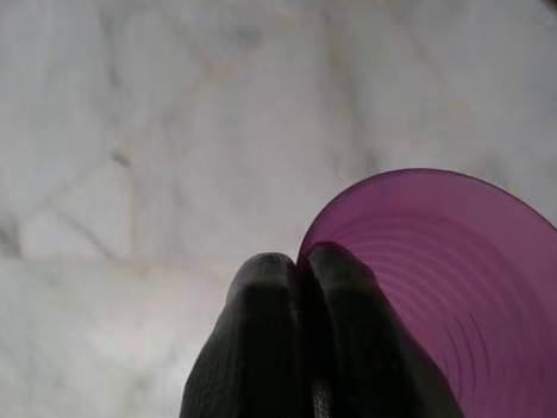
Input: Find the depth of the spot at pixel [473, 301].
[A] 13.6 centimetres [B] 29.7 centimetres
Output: [A] 13.6 centimetres
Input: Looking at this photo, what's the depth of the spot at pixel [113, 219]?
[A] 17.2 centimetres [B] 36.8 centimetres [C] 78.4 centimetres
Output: [C] 78.4 centimetres
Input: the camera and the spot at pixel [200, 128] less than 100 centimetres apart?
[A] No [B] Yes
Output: [B] Yes
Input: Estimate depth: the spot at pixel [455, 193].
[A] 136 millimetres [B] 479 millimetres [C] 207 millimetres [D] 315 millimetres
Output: [A] 136 millimetres
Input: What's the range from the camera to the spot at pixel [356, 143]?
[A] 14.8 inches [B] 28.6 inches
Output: [B] 28.6 inches
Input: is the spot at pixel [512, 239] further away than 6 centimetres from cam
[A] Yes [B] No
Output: [A] Yes
